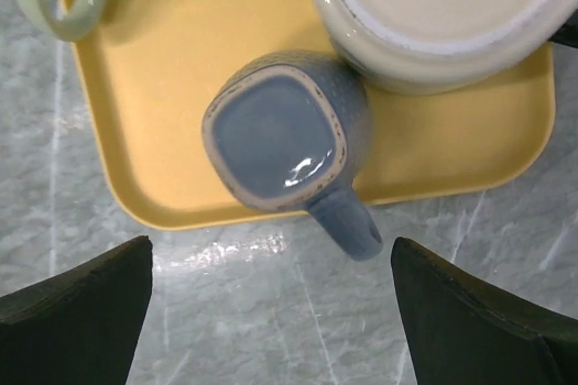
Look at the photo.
Q1. How far does the cream mug located at 428,12 sit from the gripper fingertips? I need it in millimetres.
A1. 88

Q2. Give the along-axis distance from the fingertip plane to the yellow tray located at 170,42. I need it in millimetres.
A2. 119

Q3. Lateral shift needed to align the end effector with the yellow tray located at 170,42? I need it in millimetres. Positive means left.
A3. 55

